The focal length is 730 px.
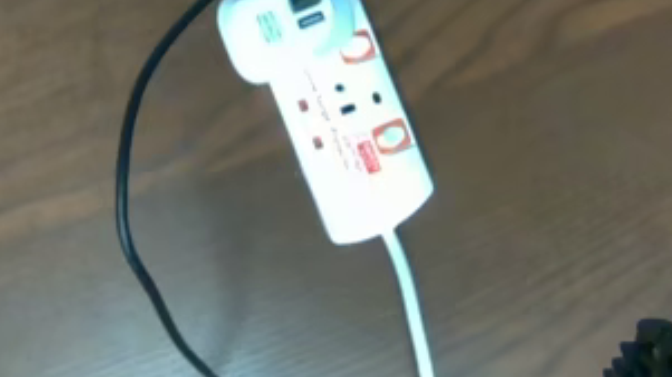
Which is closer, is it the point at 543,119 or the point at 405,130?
the point at 405,130

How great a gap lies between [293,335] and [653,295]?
0.21m

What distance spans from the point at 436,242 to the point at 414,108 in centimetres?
8.1

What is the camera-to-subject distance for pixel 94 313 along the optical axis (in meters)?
0.43

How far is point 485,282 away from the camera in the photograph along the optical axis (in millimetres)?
450

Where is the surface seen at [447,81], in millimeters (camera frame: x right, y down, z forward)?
(65, -64, 442)

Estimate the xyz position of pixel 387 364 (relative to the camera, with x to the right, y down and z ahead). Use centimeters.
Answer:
(2.9, 10.4, 44.7)

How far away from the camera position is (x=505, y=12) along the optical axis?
44.3cm

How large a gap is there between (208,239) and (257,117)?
7.9cm

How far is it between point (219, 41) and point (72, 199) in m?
0.13

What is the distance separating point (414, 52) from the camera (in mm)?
439

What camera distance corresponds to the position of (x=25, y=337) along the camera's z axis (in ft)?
1.39

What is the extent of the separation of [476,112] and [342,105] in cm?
8.7

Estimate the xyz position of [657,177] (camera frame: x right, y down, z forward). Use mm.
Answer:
(187, -8, 457)

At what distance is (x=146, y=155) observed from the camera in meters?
0.42

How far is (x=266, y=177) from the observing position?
17.06 inches

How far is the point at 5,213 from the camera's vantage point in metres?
0.42

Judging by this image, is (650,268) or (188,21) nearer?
(188,21)

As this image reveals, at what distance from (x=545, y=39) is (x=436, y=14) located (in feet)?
0.22

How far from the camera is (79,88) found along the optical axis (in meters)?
0.42
